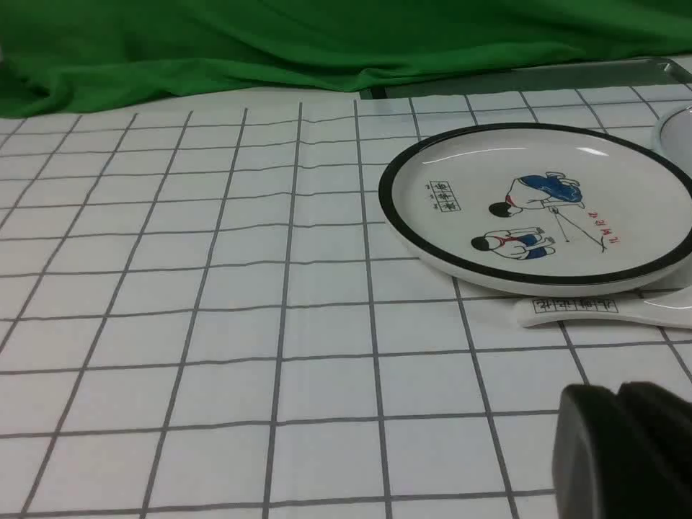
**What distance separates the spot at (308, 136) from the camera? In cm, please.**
52.3

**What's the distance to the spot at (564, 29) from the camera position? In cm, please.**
60.9

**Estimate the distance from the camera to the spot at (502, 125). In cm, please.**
47.3

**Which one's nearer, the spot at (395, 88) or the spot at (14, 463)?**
spot at (14, 463)

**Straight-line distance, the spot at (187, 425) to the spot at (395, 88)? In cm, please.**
39.8

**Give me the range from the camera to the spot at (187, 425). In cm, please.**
28.8

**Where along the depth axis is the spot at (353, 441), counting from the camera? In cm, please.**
27.6

